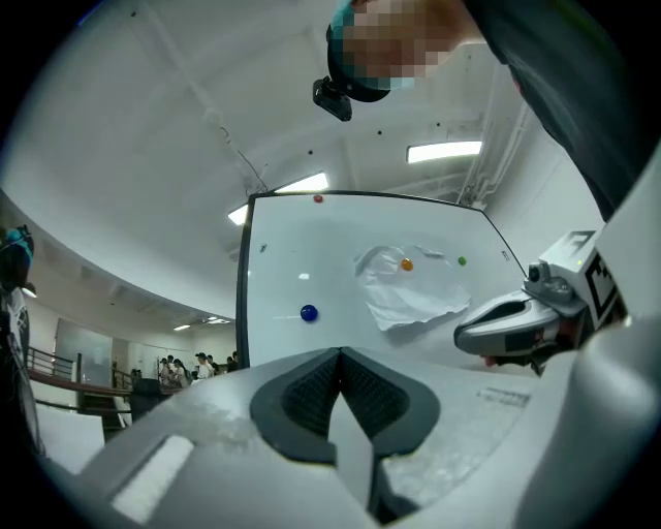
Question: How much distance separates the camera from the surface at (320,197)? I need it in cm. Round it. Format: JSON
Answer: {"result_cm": 45}

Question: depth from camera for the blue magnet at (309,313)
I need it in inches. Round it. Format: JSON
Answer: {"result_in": 11}

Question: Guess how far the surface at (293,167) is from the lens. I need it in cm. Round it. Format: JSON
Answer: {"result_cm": 203}

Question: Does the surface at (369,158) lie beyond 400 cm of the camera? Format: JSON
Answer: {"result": false}

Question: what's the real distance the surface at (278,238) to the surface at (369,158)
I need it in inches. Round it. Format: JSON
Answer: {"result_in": 101}

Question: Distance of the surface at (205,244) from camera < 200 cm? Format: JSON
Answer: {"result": false}

